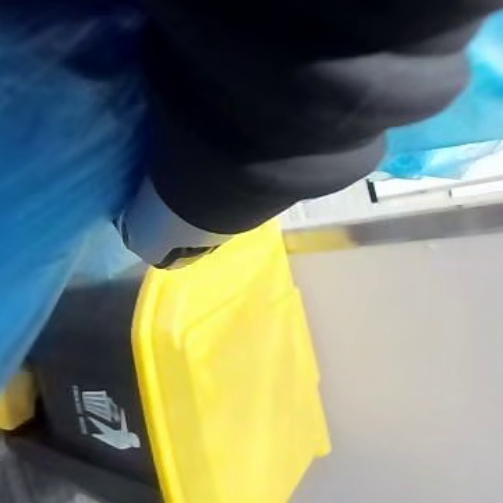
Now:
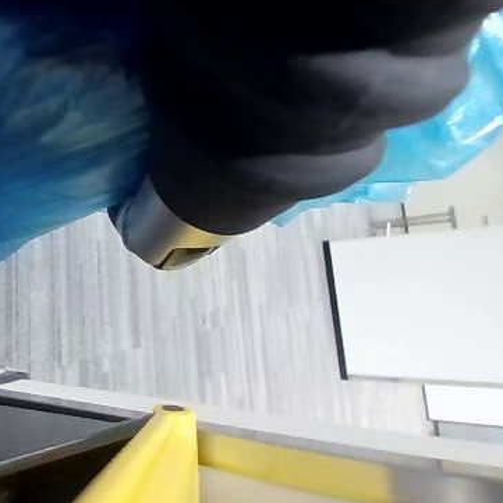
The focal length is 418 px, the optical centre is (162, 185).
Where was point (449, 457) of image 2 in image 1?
[451, 204]
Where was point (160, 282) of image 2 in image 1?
hidden
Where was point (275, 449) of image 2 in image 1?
[341, 229]
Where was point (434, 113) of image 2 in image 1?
on the gripper
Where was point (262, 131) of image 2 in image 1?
on the gripper
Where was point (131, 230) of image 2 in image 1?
on the gripper
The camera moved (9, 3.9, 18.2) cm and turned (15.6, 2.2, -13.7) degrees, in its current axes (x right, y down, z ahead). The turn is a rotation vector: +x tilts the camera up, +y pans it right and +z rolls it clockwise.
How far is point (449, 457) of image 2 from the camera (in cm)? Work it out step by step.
In image 1: (451, 204)
Lens distortion: small
With the camera's turn undone = (451, 204) rotated by (-15.6, -2.2, 13.7) degrees = (421, 391)
Parallax in y = 391 - 457 = -66 px
Pixels from centre = 391 - 185 = 206 px
Depth = (focal length * move down - pixels from centre * move ahead) / parallax = (418 * 3.9 - 206 * 18.2) / (-66) = (1630.2 - 3749.2) / (-66) = -2119 / (-66) = 32.1 cm
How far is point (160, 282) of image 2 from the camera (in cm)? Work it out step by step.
In image 1: hidden, so can't triangulate
Depth by eye: about 107.2 cm
